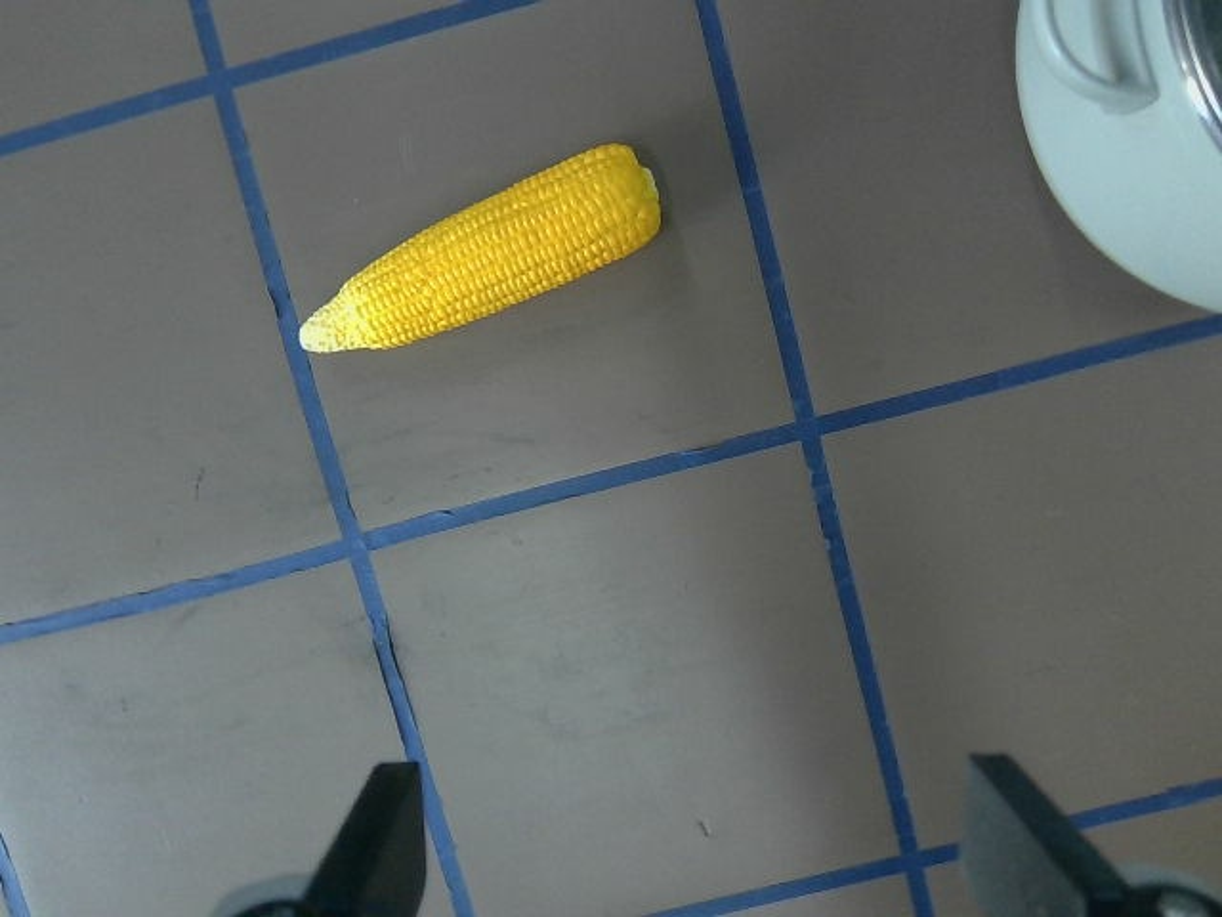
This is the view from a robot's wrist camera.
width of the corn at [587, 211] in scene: 4.7 centimeters
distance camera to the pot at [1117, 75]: 31.5 centimeters
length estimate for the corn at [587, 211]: 18.2 centimeters
